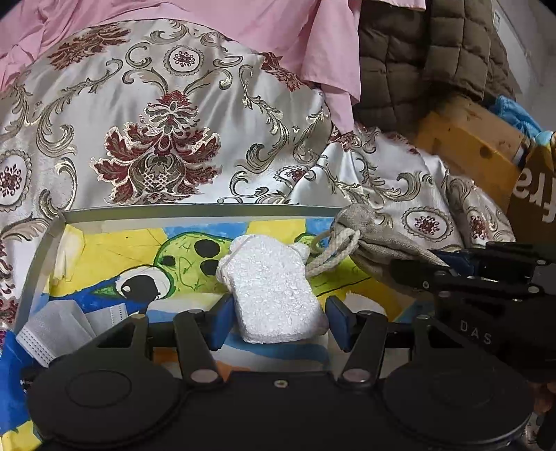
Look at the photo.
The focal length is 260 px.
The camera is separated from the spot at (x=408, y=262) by 6.4 in.
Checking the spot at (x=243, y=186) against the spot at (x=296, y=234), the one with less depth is the spot at (x=296, y=234).
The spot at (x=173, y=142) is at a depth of 11.7 in.
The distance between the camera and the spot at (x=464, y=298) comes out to 4.1 in.
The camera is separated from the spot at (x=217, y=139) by 12.6 in.
